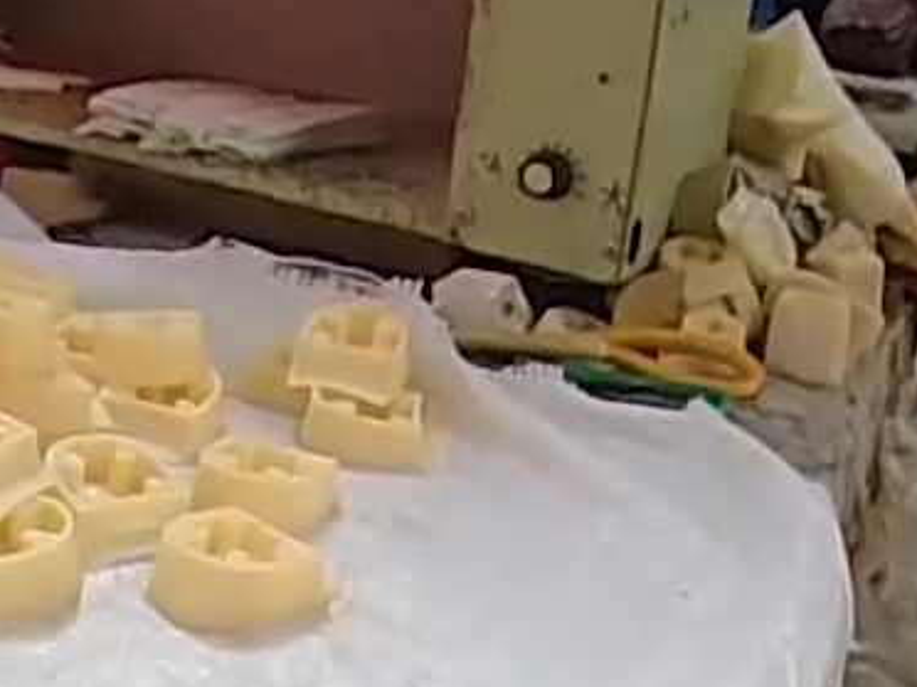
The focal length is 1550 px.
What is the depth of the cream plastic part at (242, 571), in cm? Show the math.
Edge pixels: (149, 574), (334, 574)
True size ≈ 6.3 cm
Apparent size = 334 − 149 = 185 px
Depth = focal length × true size / apparent size = 1550 × 6.3 / 185 = 52.8 cm
